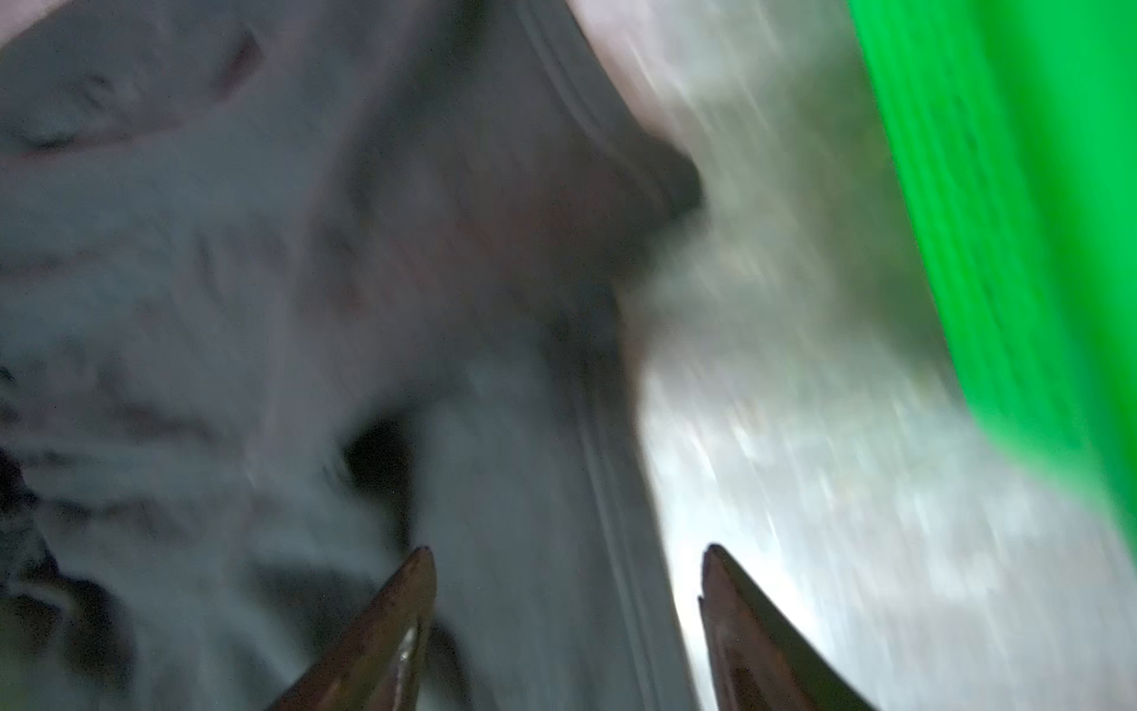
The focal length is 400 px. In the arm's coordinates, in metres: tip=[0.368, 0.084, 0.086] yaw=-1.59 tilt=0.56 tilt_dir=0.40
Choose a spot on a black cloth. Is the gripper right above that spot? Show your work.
Black cloth: pixel (317, 201)
Going straight down, the gripper lands at: (600, 482)
Offset right in the image ~ -0.122 m
Offset up in the image ~ 0.114 m
Image right, in the arm's axes = (cos(yaw), sin(yaw)) = (cos(-1.59), sin(-1.59)) = (-0.019, -1.000)
Image up, in the arm's axes = (-sin(yaw), cos(yaw)) = (1.000, -0.019)
Move = offset right * image right + offset up * image up = -0.122 * (-0.019, -1.000) + 0.114 * (1.000, -0.019) = (0.116, 0.120) m
New position = tip + move = (0.368, 0.084) + (0.116, 0.120) = (0.484, 0.204) m
Distance to move = sqrt(0.116**2 + 0.120**2) = 0.167 m
Lined up (within 0.02 m)? 0.167 >= 0.02, so no
